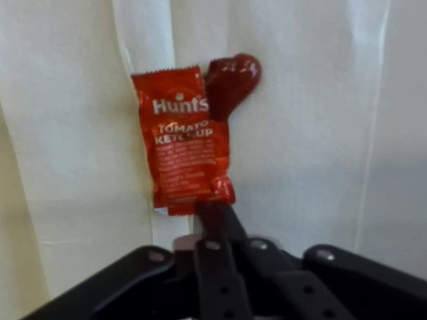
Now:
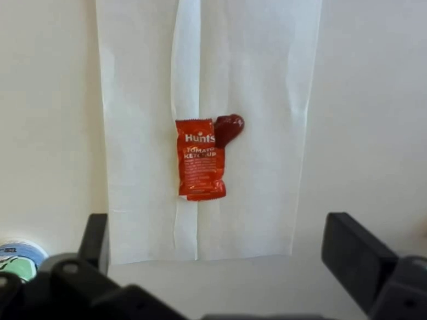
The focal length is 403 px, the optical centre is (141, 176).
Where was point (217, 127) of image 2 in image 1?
[211, 82]
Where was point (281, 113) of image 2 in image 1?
[334, 43]
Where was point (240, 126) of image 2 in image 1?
[253, 76]
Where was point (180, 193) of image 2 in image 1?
[156, 204]
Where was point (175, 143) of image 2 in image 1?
[137, 119]
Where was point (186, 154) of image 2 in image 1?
[158, 137]
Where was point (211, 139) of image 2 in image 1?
[201, 105]
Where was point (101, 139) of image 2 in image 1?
[1, 122]
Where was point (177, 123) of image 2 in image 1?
[135, 79]
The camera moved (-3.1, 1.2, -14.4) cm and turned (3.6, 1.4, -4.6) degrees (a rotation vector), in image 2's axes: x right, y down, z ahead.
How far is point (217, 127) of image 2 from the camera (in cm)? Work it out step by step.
Match in image 1: (211, 82)
Lens distortion: small
Corrected for the turn = (211, 82) rotated by (-3.6, -1.4, 4.6) degrees = (206, 114)
Shift in y = 114 − 127 = -13 px
Pixels from centre = 114 − 176 = -62 px
Depth = (focal length × move down − pixels from centre × move ahead) / shift = (403 × 1.2 − (-62) × (-14.4)) / (-13) = (483.6 − 892.8) / (-13) = -409.2 / (-13) = 31.5 cm
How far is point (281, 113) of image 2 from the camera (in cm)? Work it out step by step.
Match in image 1: (334, 43)
Lens distortion: small
Corrected for the turn = (334, 43) rotated by (-3.6, -1.4, 4.6) degrees = (328, 87)
Shift in x = 328 − 281 = 47 px
Pixels from centre = 328 − 141 = 187 px
Depth = (focal length × move right − pixels from centre × move ahead) / shift = (403 × (-3.1) − 187 × (-14.4)) / 47 = (-1249.3 − (-2692.8)) / 47 = 1443.5 / 47 = 30.7 cm
